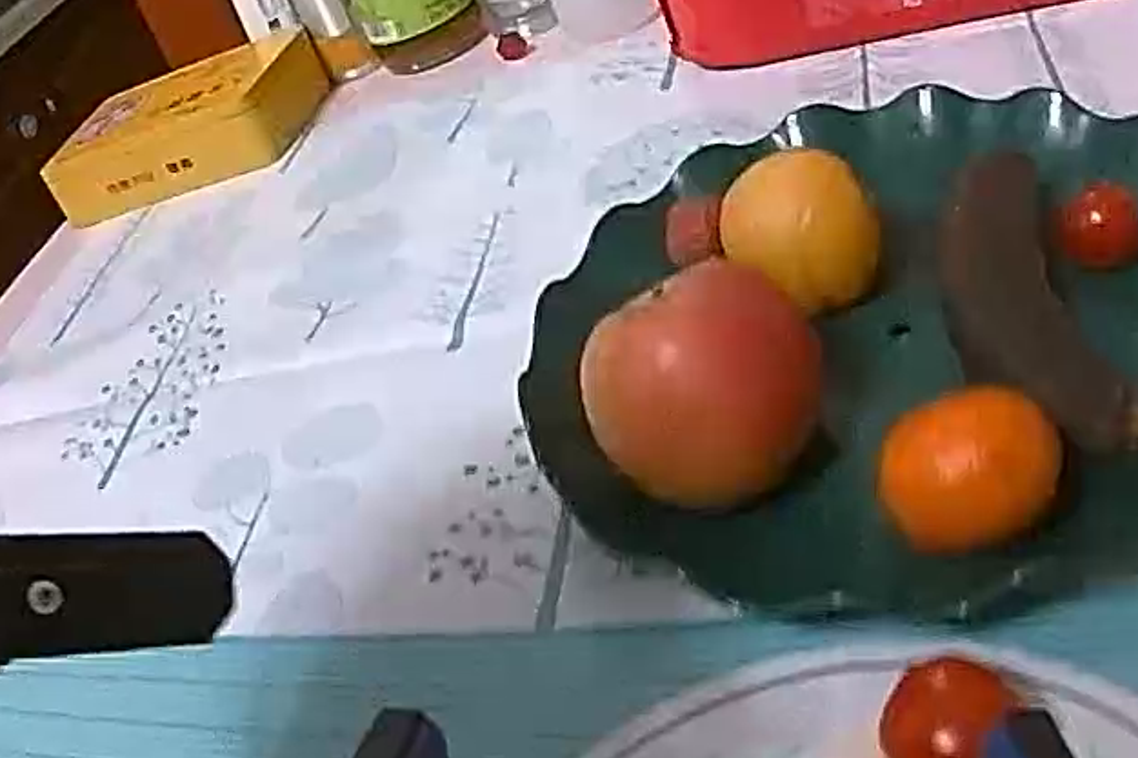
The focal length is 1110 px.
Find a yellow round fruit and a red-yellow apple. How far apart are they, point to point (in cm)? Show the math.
Yellow round fruit: at (800, 231), depth ≈ 34.0 cm
Red-yellow apple: at (704, 382), depth ≈ 28.5 cm
Difference in the image plane ≈ 5.8 cm
Depth difference = 34.0 - 28.5 = 5.5 cm
Distance = sqrt(difference in the image plane^2 + depth difference^2) = sqrt(5.8^2 + 5.5^2) = 8.0 cm
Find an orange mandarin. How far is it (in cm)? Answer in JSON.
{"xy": [968, 468], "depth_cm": 25.8}
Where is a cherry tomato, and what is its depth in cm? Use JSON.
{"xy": [1104, 222], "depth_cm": 33.6}
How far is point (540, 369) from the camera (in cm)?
35.1
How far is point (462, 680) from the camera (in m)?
0.303
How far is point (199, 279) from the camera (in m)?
0.526
